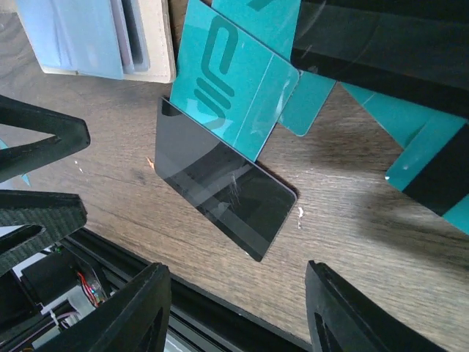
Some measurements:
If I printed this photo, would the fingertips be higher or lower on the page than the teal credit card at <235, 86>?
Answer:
lower
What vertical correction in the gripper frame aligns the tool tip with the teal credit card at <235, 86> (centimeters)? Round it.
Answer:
6 cm up
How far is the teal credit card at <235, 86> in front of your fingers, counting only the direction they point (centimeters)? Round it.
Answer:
4 cm
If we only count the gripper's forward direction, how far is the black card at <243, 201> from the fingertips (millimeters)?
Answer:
47 mm
